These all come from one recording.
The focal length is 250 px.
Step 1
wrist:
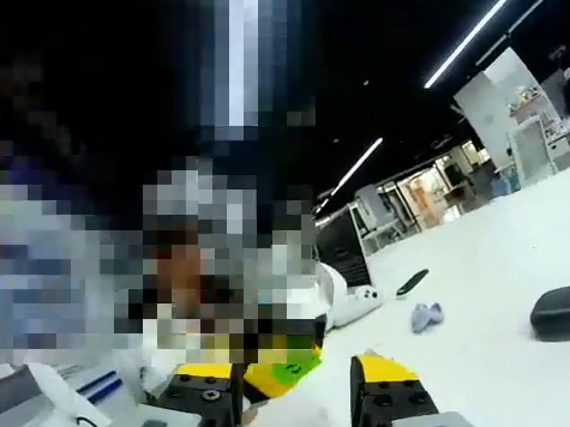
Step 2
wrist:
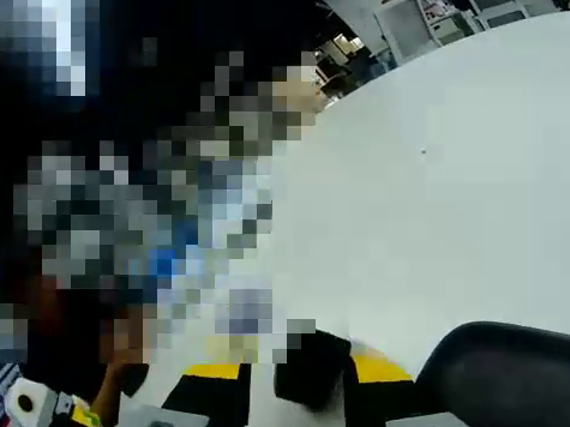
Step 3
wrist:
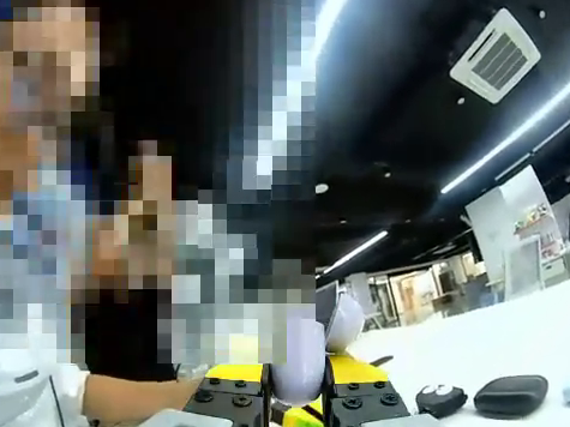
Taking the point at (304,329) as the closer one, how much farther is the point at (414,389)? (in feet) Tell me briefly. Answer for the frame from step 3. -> 0.7 ft more distance.
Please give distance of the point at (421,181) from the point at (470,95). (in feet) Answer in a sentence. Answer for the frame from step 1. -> I'd say 7.2 ft.
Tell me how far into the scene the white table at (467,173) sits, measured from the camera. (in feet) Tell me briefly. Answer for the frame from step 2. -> Looks like 0.5 ft.
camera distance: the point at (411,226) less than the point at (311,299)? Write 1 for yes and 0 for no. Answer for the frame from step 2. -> 1
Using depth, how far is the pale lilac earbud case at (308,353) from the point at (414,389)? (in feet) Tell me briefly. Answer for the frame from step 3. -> Just about 1.2 ft.
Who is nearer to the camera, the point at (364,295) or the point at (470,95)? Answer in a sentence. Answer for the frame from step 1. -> The point at (364,295) is nearer.
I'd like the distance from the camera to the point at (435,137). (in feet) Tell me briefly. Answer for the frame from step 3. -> Close to 8.6 ft.
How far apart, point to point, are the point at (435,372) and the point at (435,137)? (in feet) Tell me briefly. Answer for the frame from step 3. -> ~9.9 ft
